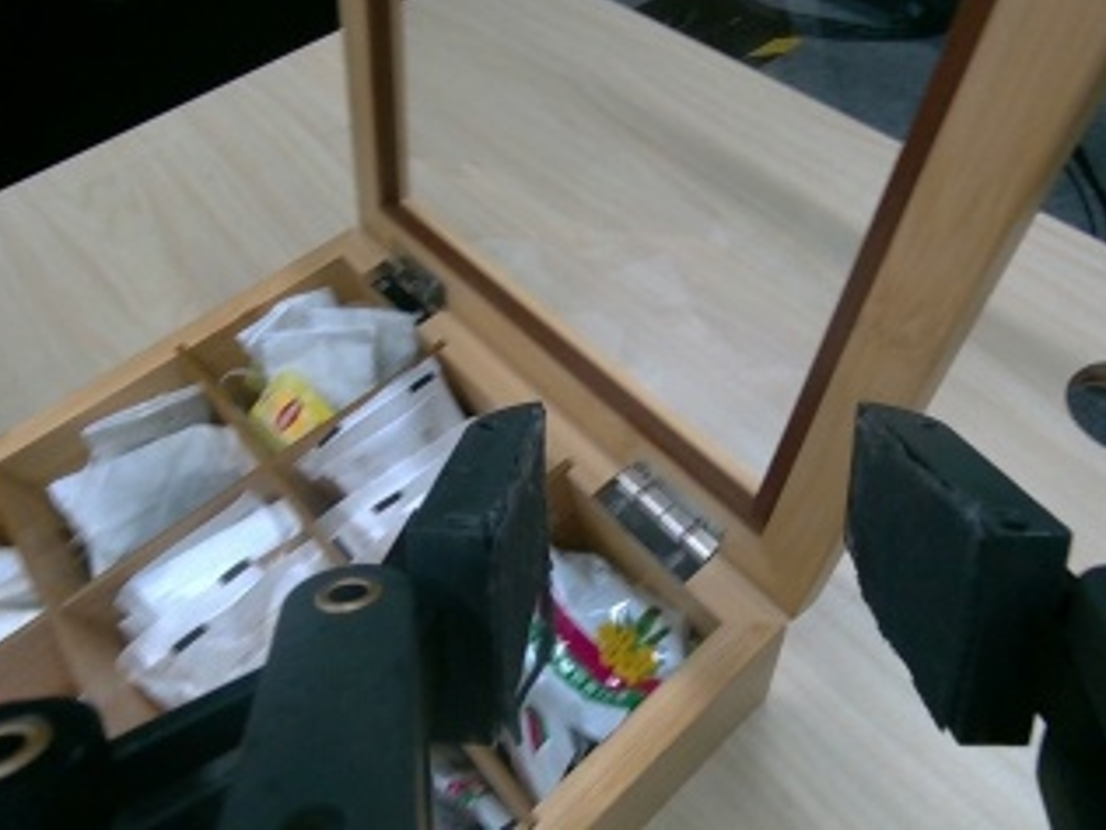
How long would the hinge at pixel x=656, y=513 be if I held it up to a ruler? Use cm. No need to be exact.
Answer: About 4 centimetres.
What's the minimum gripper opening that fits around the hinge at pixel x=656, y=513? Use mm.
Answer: About 16 millimetres.
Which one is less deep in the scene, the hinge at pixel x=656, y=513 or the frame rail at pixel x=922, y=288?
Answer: The frame rail.
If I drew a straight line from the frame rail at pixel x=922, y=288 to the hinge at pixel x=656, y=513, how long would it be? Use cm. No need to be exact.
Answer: About 11 centimetres.
